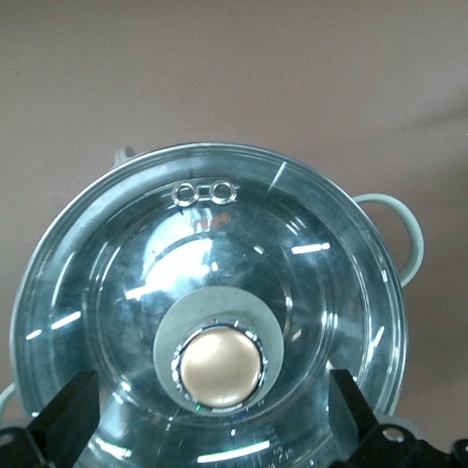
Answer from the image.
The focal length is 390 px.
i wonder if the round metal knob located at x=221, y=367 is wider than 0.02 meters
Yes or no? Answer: Yes
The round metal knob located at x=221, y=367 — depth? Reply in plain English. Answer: From the lens, the round metal knob located at x=221, y=367 is about 17.9 centimeters away.
